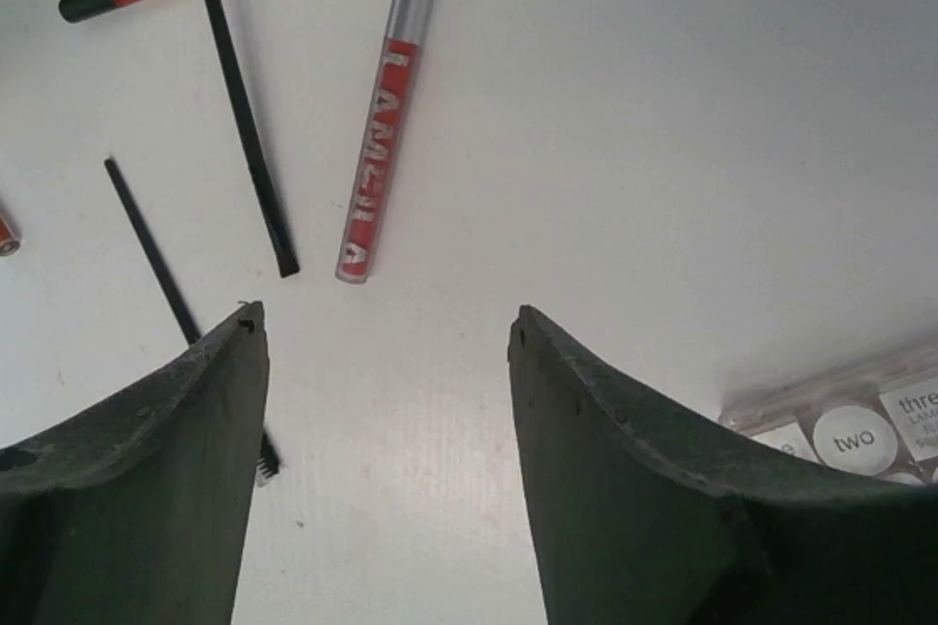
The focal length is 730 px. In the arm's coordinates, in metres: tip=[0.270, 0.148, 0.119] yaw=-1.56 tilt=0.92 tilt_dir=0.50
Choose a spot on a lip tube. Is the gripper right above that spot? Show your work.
Lip tube: pixel (407, 24)
Where the gripper would land: (564, 251)
Error right in the picture ~ -0.058 m
Error up in the picture ~ 0.080 m
Picture right, in the arm's axes = (cos(yaw), sin(yaw)) = (cos(-1.56), sin(-1.56)) = (0.011, -1.000)
Picture up, in the arm's axes = (-sin(yaw), cos(yaw)) = (1.000, 0.011)
Move = error right * picture right + error up * picture up = -0.058 * (0.011, -1.000) + 0.080 * (1.000, 0.011) = (0.079, 0.059) m
Goal = tip + move = (0.270, 0.148) + (0.079, 0.059) = (0.349, 0.207) m
Length of the move = sqrt(0.079**2 + 0.059**2) = 0.099 m
Lined up (within 0.02 m)? 0.099 >= 0.02, so no
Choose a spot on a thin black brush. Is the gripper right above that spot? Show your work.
Thin black brush: pixel (273, 218)
Where the gripper would land: (564, 251)
Error right in the picture ~ -0.123 m
Error up in the picture ~ 0.005 m
Picture right, in the arm's axes = (cos(yaw), sin(yaw)) = (cos(-1.56), sin(-1.56)) = (0.011, -1.000)
Picture up, in the arm's axes = (-sin(yaw), cos(yaw)) = (1.000, 0.011)
Move = error right * picture right + error up * picture up = -0.123 * (0.011, -1.000) + 0.005 * (1.000, 0.011) = (0.004, 0.123) m
Goal = tip + move = (0.270, 0.148) + (0.004, 0.123) = (0.274, 0.271) m
Length of the move = sqrt(0.004**2 + 0.123**2) = 0.123 m
Lined up (within 0.02 m)? 0.123 >= 0.02, so no
